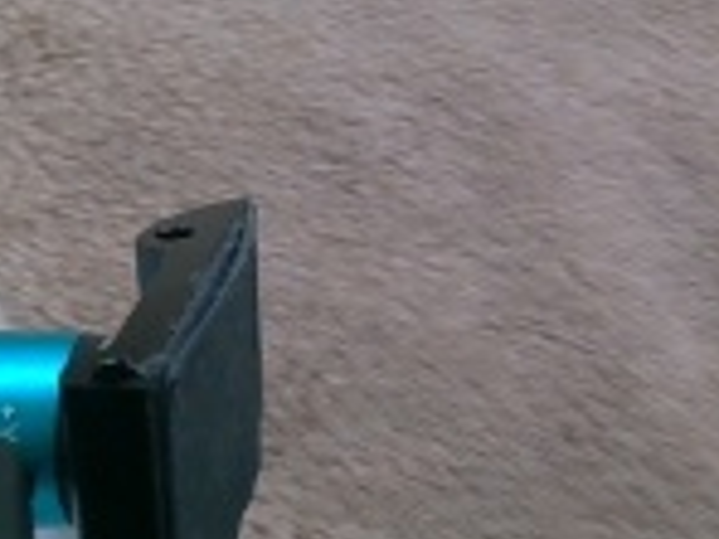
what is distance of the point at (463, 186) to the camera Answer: 0.181 meters
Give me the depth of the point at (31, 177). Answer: 0.172 meters
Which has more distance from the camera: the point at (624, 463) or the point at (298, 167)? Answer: The point at (298, 167)
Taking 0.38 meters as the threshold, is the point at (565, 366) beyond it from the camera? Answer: No
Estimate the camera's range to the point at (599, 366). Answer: 0.162 meters
